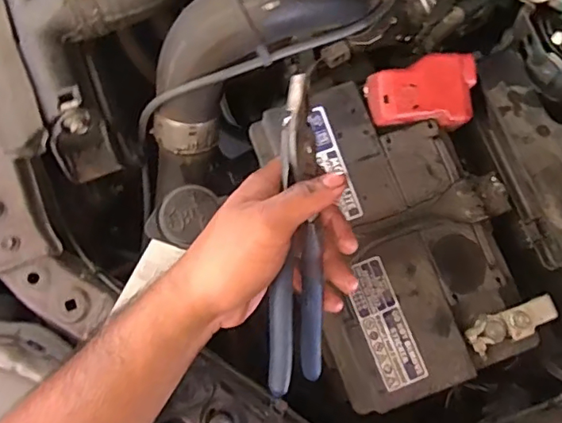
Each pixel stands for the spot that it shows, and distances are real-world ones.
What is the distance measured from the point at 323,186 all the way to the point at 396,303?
0.164 m

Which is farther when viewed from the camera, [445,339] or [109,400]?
[445,339]

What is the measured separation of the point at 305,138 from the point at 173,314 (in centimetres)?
14.2

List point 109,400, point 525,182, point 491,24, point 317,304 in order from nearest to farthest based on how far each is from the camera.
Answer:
point 109,400
point 317,304
point 525,182
point 491,24

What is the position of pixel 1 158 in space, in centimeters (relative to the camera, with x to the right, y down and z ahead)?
(-23.8, -4.5, 45.2)

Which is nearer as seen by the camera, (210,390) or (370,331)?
(210,390)

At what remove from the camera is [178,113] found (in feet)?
1.618

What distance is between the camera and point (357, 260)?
44.8 centimetres

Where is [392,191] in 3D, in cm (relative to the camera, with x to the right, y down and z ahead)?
(9.7, -1.8, 45.9)

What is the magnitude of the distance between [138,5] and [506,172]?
36.6 centimetres

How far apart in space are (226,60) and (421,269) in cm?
24.3

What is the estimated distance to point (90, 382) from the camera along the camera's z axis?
0.310 metres

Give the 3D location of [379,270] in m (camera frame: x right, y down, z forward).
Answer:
(0.083, 0.050, 0.447)

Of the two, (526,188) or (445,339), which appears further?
(526,188)

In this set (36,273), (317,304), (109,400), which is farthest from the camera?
(36,273)

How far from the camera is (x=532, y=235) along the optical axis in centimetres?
47.4

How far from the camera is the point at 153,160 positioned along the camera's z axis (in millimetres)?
553

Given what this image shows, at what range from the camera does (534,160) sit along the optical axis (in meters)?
0.479

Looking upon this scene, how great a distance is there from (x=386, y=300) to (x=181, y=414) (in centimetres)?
18.5

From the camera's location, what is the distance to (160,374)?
32.6 centimetres

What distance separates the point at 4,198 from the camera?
44.7 cm

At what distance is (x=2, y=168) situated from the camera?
44.9 centimetres

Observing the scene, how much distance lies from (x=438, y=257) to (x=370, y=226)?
0.064 m
